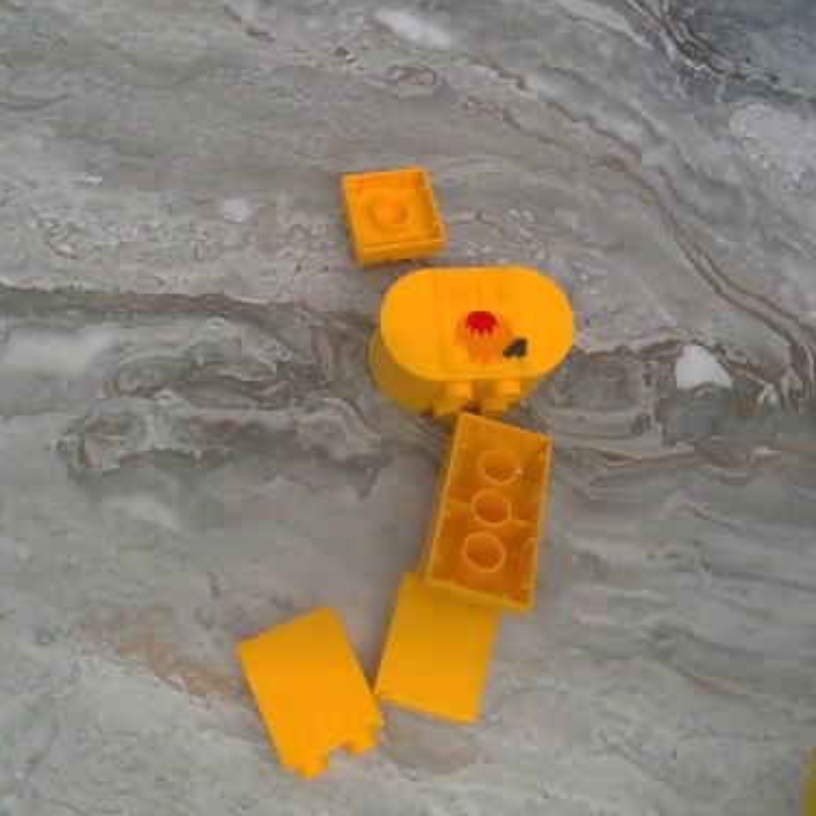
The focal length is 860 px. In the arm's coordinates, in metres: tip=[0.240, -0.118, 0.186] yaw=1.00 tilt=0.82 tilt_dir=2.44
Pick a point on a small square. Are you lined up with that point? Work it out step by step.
Small square: at (392, 214)
Going straight down, the gripper lands at: (310, 774)
Error right in the image ~ 0.025 m
Error up in the image ~ 0.189 m
Image right, in the arm's axes = (cos(yaw), sin(yaw)) = (cos(1.00), sin(1.00)) = (0.540, 0.841)
Image up, in the arm's axes = (-sin(yaw), cos(yaw)) = (-0.841, 0.540)
Move = error right * image right + error up * image up = 0.025 * (0.540, 0.841) + 0.189 * (-0.841, 0.540) = (-0.145, 0.123) m
New position = tip + move = (0.240, -0.118) + (-0.145, 0.123) = (0.095, 0.005) m
Length of the move = sqrt((-0.145)**2 + 0.123**2) = 0.190 m
Lined up (within 0.02 m)? 0.190 >= 0.02, so no
